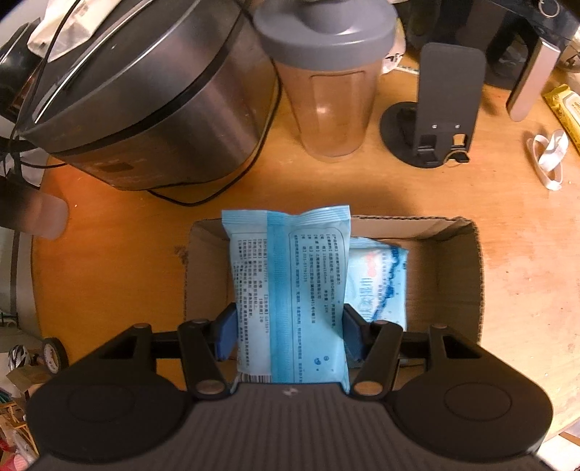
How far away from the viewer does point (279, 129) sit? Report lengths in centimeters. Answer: 28.7
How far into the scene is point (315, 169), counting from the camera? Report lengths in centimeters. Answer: 27.3
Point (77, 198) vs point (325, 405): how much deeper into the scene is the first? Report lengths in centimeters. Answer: 28.2
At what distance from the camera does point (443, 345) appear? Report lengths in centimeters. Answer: 7.0
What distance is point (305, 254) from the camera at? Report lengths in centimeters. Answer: 13.2
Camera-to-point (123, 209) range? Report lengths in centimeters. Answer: 30.9
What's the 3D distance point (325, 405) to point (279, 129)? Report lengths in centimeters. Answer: 29.0
